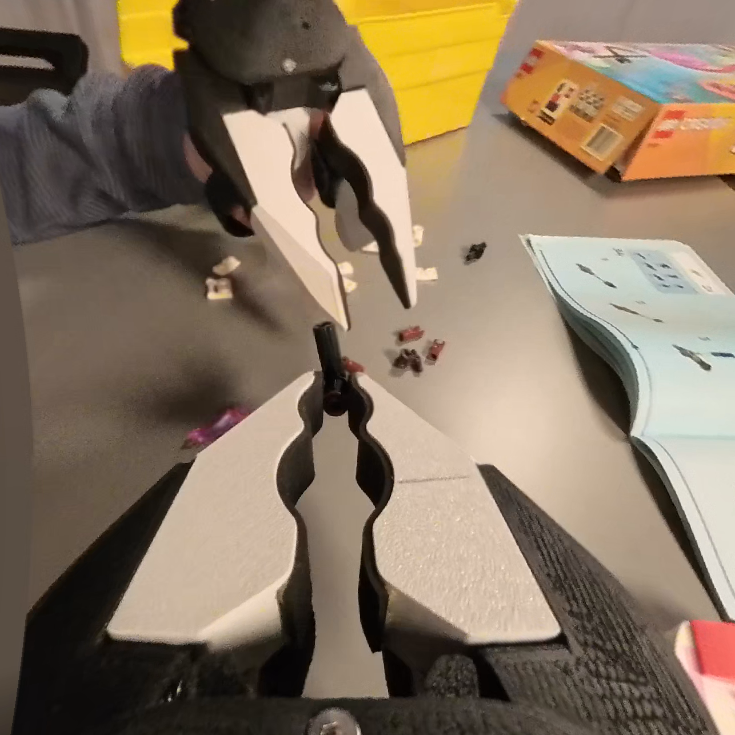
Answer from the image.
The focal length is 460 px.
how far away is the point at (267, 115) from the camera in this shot Depth: 221 mm.
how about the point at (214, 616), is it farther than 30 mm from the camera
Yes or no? yes
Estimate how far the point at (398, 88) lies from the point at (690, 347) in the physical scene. Around 314 mm, point to point.
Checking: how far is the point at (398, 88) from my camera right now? The camera is 420 mm from the point at (398, 88).
